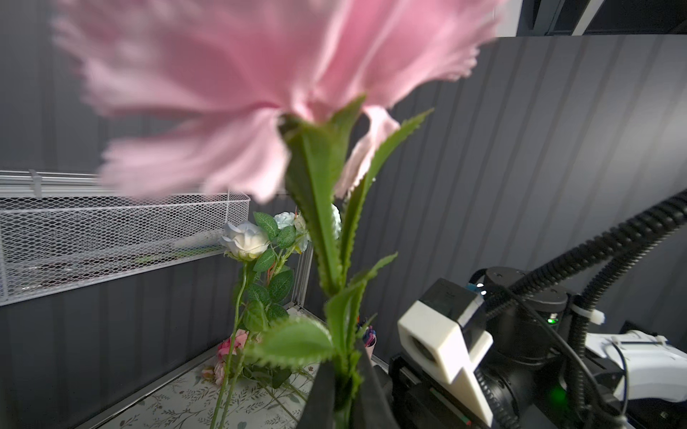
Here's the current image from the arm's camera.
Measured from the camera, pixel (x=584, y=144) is 0.54 metres away.
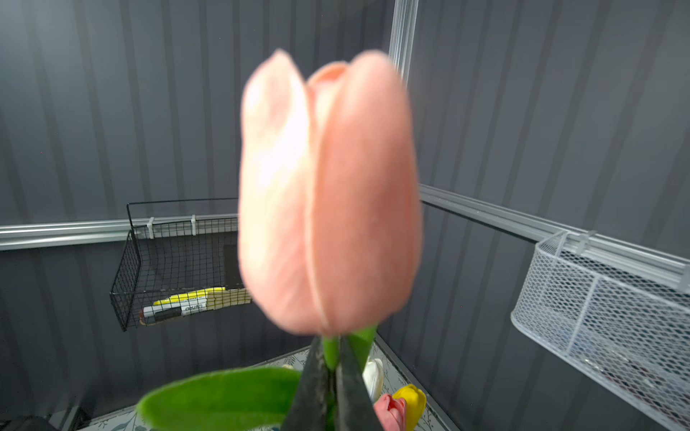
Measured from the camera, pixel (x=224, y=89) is 0.48 metres away.
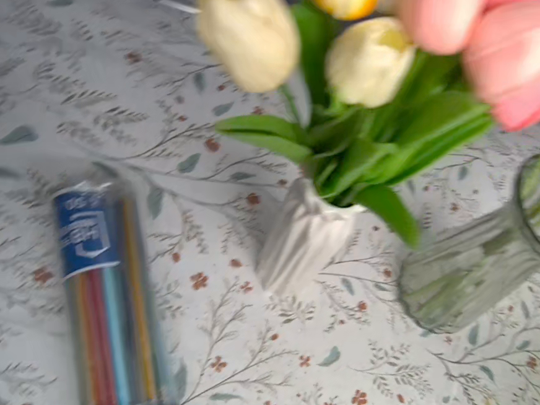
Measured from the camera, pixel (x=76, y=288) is 0.36 metres away.
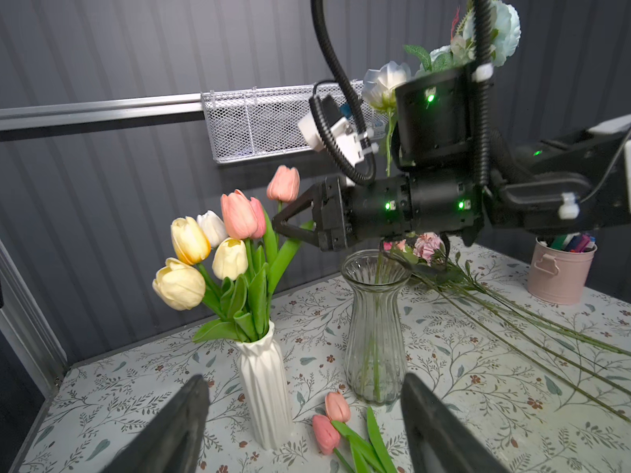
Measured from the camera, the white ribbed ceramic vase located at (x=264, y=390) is 0.34 metres away.
